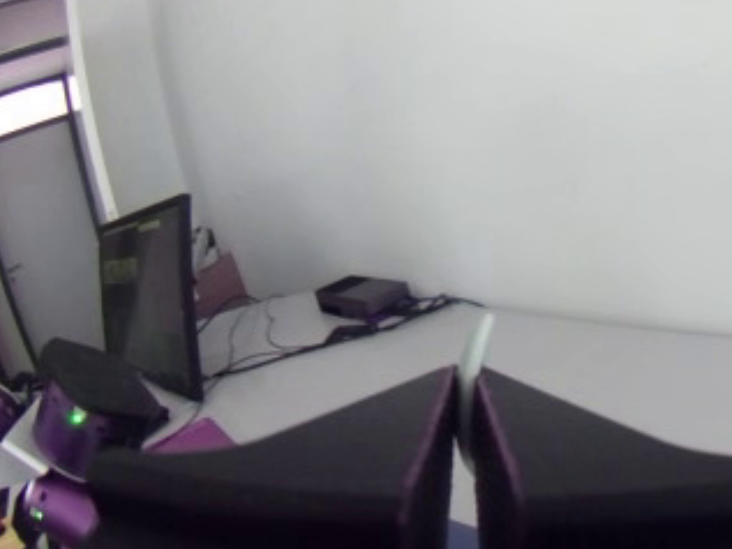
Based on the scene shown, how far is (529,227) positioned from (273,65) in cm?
94.6

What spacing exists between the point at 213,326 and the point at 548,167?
1.046 meters

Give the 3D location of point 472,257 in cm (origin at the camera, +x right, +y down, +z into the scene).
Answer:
(20.8, -3.4, 101.7)

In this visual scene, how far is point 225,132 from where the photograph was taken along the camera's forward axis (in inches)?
75.27

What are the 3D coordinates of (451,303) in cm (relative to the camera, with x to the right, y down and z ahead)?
(17.8, 6.1, 109.0)

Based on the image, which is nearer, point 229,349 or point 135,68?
point 229,349

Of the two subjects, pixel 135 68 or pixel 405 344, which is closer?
pixel 405 344

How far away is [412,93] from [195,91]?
1.434 m

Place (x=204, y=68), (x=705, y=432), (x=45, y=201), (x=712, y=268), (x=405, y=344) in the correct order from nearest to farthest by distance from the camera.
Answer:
1. (x=705, y=432)
2. (x=712, y=268)
3. (x=405, y=344)
4. (x=204, y=68)
5. (x=45, y=201)

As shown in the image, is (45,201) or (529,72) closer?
(529,72)

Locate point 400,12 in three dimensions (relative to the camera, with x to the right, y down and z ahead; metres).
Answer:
(0.051, -0.507, 0.931)

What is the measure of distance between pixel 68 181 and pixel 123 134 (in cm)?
185.4

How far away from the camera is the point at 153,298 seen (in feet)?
3.427

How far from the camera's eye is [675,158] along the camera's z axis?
0.598 m

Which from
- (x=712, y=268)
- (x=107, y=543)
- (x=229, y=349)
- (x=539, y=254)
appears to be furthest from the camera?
(x=229, y=349)

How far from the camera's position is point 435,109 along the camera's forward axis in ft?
3.127

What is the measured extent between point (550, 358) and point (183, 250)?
660mm

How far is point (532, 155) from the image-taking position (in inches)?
31.71

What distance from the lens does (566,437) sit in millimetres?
59

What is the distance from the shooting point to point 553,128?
0.750 meters

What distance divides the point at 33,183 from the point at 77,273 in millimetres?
847

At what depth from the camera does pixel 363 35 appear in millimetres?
1051

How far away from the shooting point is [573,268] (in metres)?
0.816
